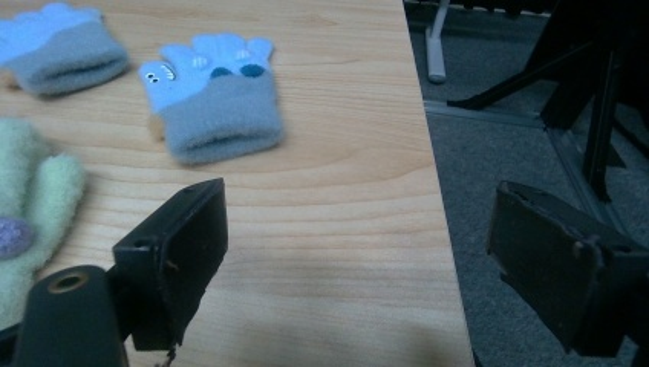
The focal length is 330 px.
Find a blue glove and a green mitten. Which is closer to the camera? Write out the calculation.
Blue glove: pixel (210, 84), depth ≈ 19.1 cm
Green mitten: pixel (43, 179), depth ≈ 13.4 cm
Compare the depths: 13.4 < 19.1
Closer to the camera: green mitten
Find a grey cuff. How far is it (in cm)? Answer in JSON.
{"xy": [80, 60], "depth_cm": 19.2}
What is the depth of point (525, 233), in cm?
7.8
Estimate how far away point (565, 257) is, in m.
0.067
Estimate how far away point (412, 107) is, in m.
0.206
